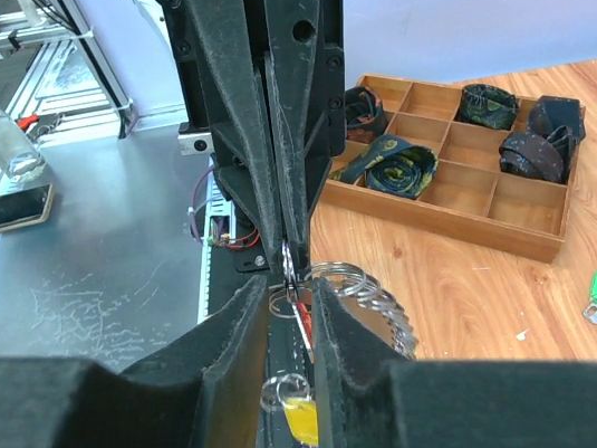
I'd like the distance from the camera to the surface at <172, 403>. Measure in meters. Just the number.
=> 0.046
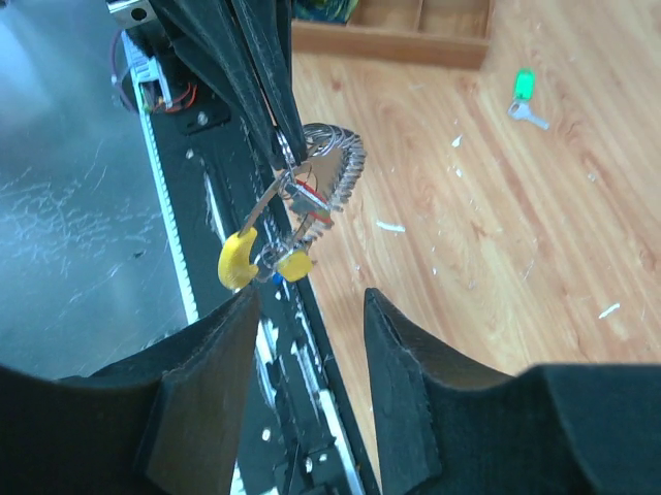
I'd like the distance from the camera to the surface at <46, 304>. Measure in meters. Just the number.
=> 0.485
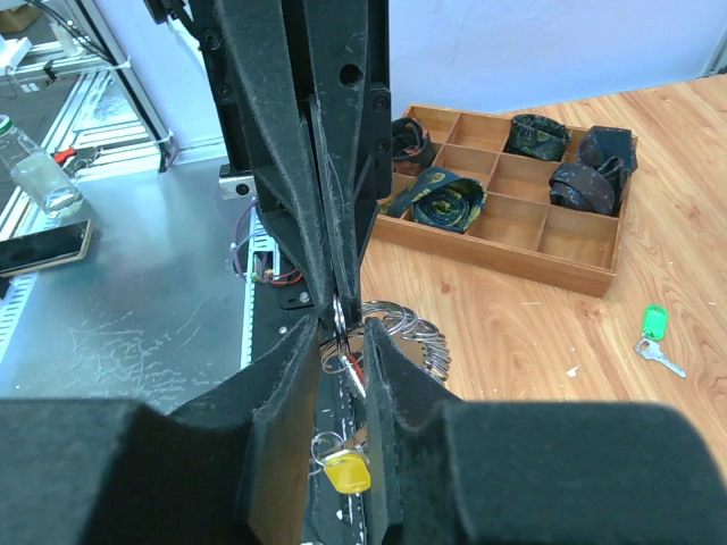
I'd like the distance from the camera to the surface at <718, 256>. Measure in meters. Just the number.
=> 0.543
